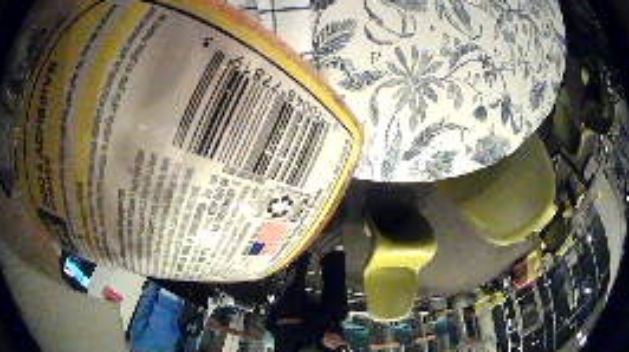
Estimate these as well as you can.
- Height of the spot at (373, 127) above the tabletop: 0.0 cm.
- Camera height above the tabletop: 27.4 cm.
